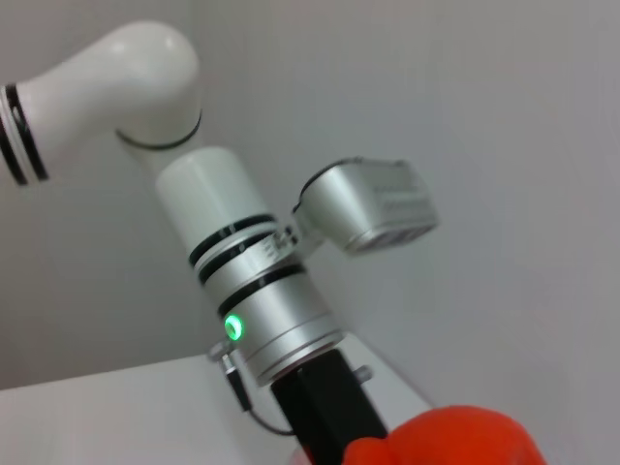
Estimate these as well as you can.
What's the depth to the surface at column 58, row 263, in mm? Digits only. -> 1385
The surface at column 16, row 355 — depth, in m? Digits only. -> 1.462
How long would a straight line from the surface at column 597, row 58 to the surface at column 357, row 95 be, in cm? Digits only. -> 33.9
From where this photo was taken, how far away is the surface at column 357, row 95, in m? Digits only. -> 0.763
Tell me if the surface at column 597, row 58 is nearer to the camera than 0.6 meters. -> Yes.
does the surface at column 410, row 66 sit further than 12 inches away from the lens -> Yes.
